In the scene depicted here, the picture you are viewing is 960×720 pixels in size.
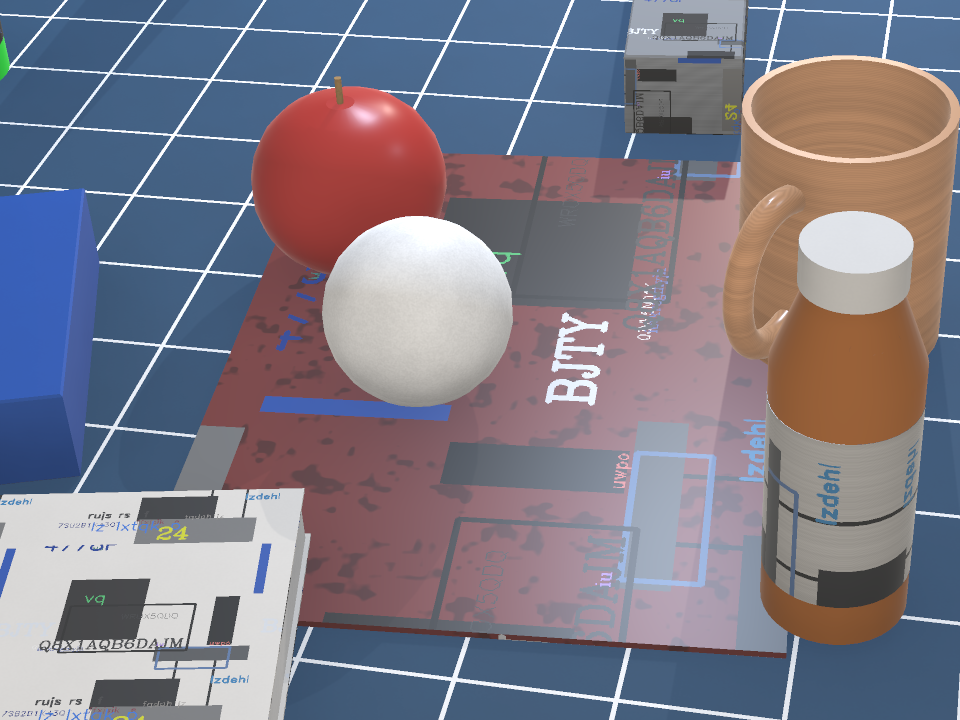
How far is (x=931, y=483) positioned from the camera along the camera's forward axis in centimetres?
65.4

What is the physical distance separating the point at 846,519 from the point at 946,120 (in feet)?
0.57

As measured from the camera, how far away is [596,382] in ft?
2.31

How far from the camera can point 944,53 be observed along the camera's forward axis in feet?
2.89

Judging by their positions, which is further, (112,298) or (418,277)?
(112,298)

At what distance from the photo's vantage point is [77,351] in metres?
0.70

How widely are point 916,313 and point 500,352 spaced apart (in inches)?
5.58

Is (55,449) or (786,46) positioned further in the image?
(786,46)

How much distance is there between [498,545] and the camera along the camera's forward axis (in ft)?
2.10

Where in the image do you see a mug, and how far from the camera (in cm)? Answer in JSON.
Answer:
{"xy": [816, 186], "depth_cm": 65.1}

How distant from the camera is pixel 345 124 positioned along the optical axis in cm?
72.6

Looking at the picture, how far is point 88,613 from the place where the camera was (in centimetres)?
59.5

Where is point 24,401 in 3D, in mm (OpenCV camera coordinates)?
(-148, 14, 660)

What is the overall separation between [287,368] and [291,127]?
0.09 meters

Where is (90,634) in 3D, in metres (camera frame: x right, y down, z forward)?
(-0.113, 0.080, 0.588)

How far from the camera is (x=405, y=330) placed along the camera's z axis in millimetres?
656

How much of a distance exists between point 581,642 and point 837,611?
7.6cm

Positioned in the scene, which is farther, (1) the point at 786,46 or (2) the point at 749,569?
(1) the point at 786,46
